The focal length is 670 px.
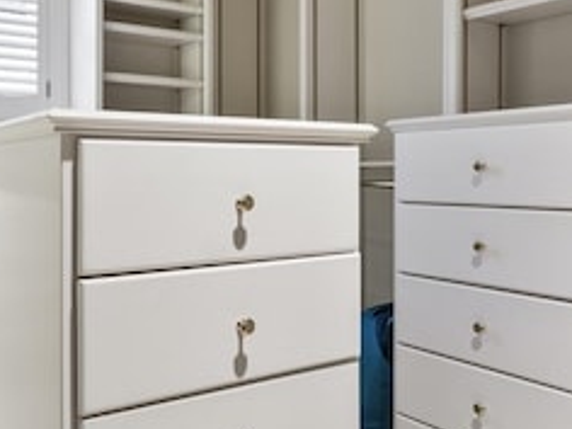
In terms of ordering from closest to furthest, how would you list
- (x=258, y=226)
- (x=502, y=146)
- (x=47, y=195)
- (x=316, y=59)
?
1. (x=47, y=195)
2. (x=258, y=226)
3. (x=502, y=146)
4. (x=316, y=59)

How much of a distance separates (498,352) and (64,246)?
135cm

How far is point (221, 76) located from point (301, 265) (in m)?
2.46

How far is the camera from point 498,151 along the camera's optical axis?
6.16ft

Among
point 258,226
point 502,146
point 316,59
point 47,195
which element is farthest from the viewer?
point 316,59

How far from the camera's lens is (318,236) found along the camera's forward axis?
1202 mm

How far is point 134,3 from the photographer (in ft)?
9.15

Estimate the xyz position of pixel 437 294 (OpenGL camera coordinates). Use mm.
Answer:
(419, -227, -2053)

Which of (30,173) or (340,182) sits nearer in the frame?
(30,173)

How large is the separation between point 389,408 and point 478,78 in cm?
120

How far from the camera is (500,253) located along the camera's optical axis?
1.89m

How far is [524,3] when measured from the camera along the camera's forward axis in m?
2.09

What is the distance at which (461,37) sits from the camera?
228cm

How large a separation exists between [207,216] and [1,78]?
202 centimetres

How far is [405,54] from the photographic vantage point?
9.42 ft

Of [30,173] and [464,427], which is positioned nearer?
[30,173]

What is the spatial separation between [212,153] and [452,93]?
4.70 ft

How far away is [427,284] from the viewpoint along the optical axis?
81.8 inches

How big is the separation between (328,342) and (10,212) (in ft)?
1.97

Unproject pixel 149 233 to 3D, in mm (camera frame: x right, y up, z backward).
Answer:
(-206, -28, -972)

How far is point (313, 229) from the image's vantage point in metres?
1.19

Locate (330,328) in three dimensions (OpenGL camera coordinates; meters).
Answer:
(0.07, -0.20, -1.23)

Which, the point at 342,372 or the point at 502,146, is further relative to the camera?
the point at 502,146
